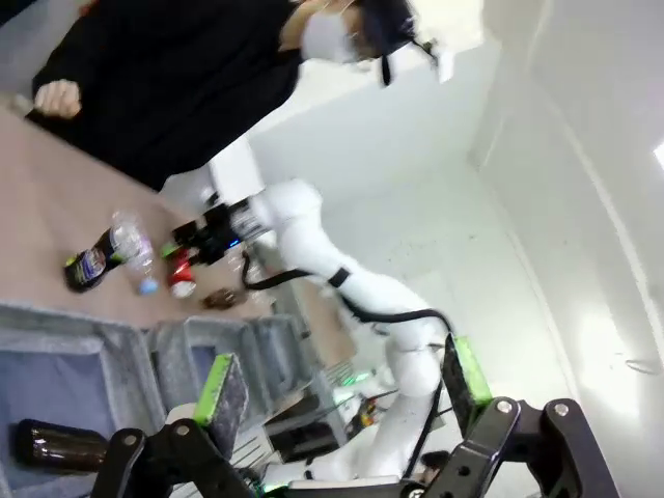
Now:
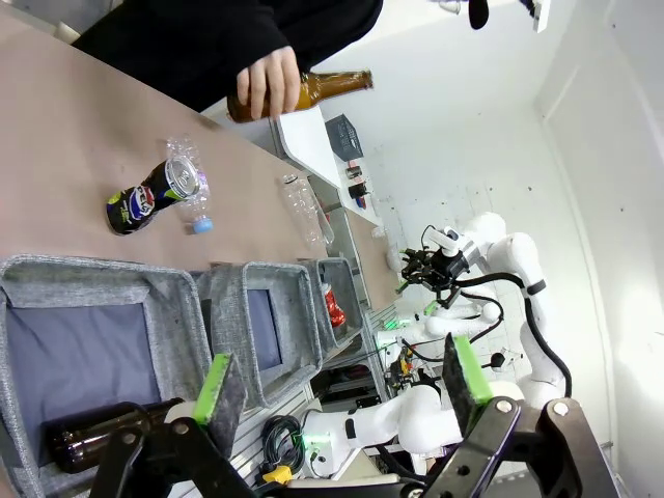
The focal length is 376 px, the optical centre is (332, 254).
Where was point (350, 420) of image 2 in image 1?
[308, 471]
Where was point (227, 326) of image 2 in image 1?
[174, 374]
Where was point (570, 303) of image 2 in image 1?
[526, 340]
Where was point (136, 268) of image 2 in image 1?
[90, 319]
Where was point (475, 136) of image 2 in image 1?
[415, 192]
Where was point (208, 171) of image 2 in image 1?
[151, 238]
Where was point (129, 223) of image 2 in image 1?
[83, 282]
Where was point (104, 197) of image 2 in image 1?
[62, 260]
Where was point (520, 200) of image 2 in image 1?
[464, 249]
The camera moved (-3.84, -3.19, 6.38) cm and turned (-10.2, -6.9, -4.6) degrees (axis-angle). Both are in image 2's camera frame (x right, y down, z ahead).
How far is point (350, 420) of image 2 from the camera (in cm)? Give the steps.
In image 1: (308, 471)
Lens distortion: too large to triangulate
Depth by eye ≈ 96.3 cm
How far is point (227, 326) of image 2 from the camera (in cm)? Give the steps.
In image 1: (174, 374)
Lens distortion: too large to triangulate
Depth by eye ≈ 51.0 cm
